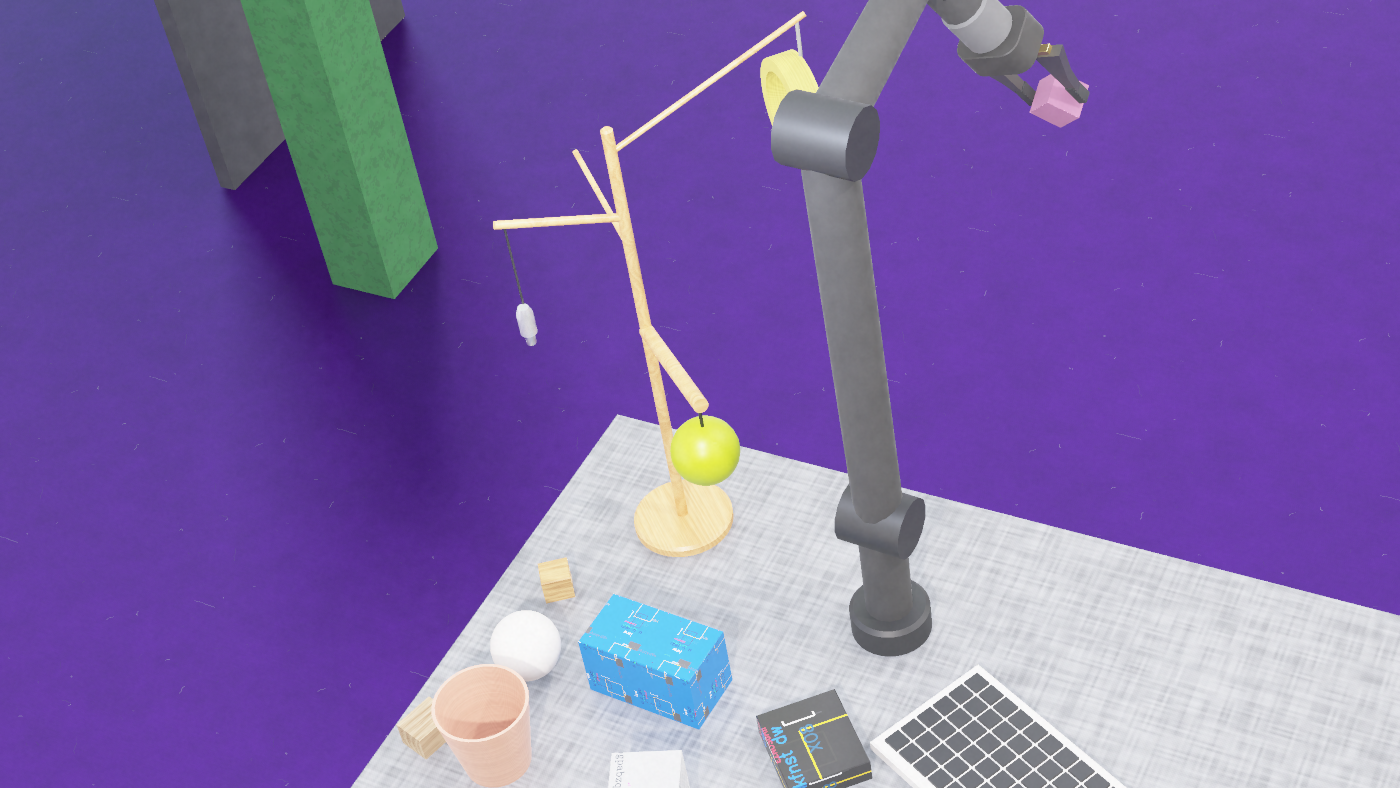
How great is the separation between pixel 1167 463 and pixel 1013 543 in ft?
3.713

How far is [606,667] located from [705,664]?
0.321 feet

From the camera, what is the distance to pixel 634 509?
216.2 centimetres

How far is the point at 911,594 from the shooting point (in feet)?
6.434

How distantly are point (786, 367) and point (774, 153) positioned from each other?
180.0cm

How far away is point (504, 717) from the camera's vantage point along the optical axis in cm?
195.6

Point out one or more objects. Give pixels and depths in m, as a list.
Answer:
- cube (556,580): 2.065 m
- ball (526,644): 1.970 m

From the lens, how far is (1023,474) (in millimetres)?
3147

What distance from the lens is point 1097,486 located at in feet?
10.201

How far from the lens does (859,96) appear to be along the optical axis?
1.616 metres

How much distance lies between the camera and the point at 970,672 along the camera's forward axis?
193.4cm

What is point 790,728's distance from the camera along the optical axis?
190.0 centimetres

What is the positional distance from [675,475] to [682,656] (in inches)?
9.05

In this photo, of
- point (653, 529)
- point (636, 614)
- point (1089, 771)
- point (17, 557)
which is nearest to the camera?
point (1089, 771)

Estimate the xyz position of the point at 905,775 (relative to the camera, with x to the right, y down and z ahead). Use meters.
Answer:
(0.180, 0.335, 1.864)

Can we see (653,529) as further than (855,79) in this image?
Yes

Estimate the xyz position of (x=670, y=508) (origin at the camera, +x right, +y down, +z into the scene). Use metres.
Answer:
(-0.030, 0.115, 2.137)

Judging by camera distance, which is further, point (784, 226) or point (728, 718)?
point (784, 226)
